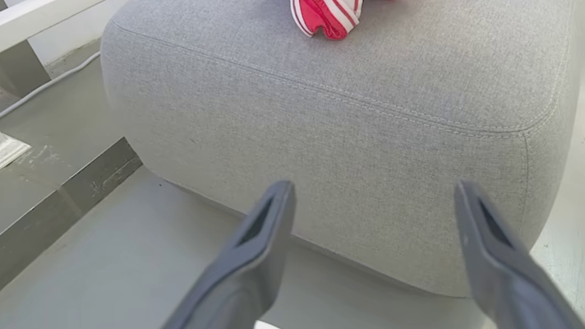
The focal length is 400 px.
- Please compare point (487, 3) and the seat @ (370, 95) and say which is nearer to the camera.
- Looking at point (487, 3) and the seat @ (370, 95), the camera sits closer to the seat @ (370, 95).
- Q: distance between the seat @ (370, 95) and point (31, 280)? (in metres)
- In the real scene, the seat @ (370, 95) and point (31, 280) are separated by 0.575 metres, point to point.
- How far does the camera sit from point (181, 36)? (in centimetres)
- Point (181, 36) is at a depth of 44.6 centimetres.
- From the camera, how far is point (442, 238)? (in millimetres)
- The estimated depth of point (442, 238) from the camera is 368 millimetres.
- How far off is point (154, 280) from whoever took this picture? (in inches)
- Looking through the camera, point (154, 280) is about 24.2 inches away.
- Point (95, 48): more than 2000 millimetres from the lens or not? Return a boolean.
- False
